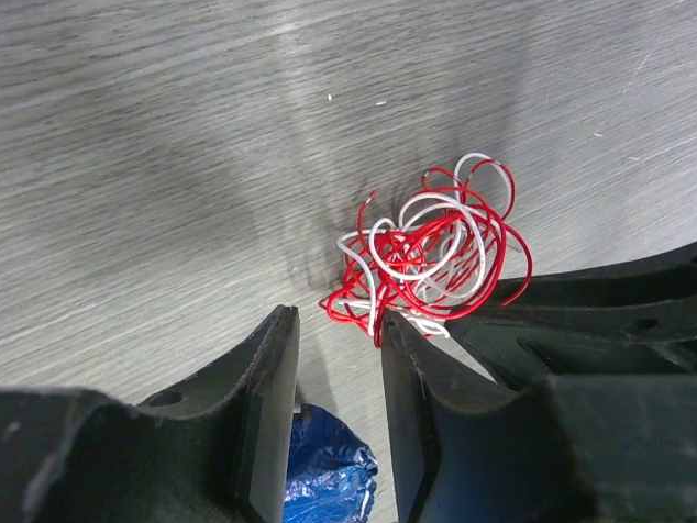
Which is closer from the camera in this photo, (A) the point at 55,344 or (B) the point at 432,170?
(A) the point at 55,344

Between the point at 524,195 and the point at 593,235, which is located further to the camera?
the point at 593,235

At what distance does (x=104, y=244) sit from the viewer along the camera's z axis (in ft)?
0.464

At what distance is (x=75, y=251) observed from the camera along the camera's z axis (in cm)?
13.8

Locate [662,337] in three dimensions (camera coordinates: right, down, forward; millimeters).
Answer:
(86, 21, 117)

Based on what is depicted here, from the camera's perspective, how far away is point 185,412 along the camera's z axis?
6.1 cm

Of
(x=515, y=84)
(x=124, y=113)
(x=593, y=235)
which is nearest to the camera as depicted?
(x=124, y=113)

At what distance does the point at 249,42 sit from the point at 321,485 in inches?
7.03

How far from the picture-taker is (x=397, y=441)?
0.102 meters

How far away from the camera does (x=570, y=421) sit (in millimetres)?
33

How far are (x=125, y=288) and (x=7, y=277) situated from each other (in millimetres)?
34

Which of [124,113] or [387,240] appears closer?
[124,113]

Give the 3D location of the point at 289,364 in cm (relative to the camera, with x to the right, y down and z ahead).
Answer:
(-1.6, 2.8, 11.9)

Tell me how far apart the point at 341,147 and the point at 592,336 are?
0.352ft

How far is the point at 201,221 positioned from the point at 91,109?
0.048 m

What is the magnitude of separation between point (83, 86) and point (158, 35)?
0.082ft

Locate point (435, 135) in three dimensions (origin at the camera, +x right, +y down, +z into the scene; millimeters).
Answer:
(37, -53, 182)

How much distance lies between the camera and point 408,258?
18.0 cm

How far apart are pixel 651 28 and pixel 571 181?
0.262 feet

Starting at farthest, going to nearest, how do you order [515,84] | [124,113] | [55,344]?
[515,84], [55,344], [124,113]

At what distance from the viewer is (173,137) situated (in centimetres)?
13.4

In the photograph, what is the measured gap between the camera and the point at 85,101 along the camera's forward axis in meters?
0.119

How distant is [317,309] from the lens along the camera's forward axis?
20.2cm
